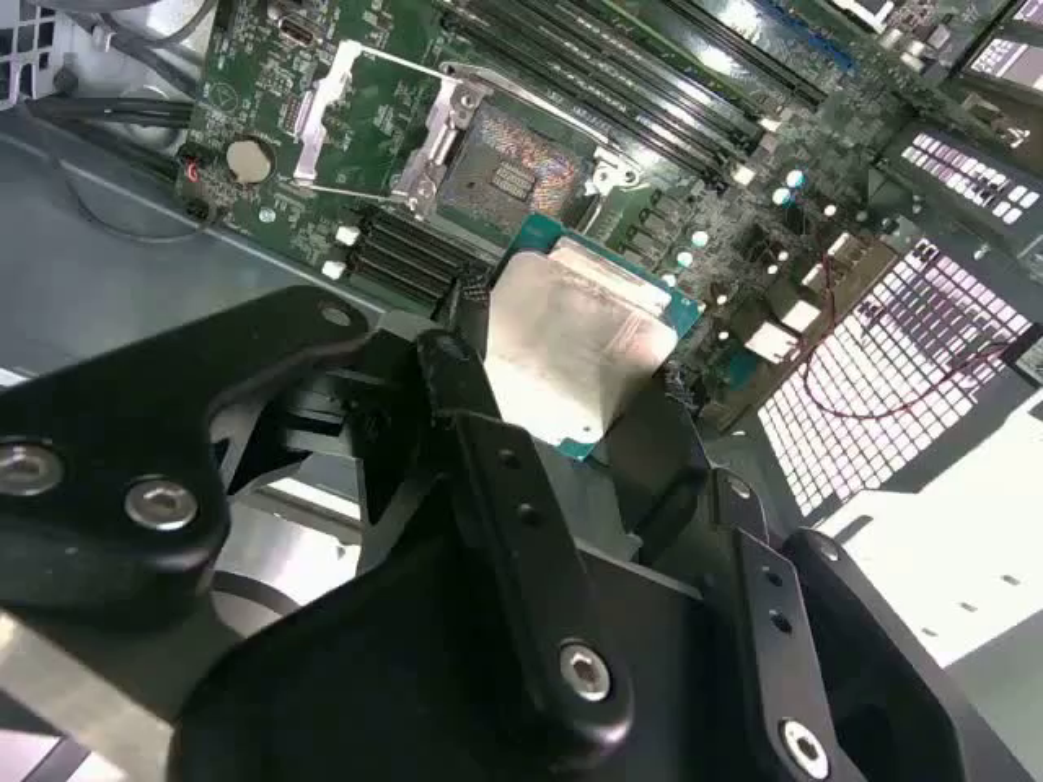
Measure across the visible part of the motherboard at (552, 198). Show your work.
Physical size: about 32.9 cm
Edges: (184, 198), (867, 198)
Size in pixels = 867 - 184 = 683 px
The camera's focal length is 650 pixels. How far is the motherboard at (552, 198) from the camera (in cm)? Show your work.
Distance from the camera = focal length * physical size / size in pixels = 650 * 32.9 / 683 = 31.3 cm
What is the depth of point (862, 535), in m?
0.249
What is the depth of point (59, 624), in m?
0.054
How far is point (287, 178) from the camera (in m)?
0.308
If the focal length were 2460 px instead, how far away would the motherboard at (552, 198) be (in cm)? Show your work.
Distance from the camera = focal length * physical size / size in pixels = 2460 * 32.9 / 683 = 118.5 cm
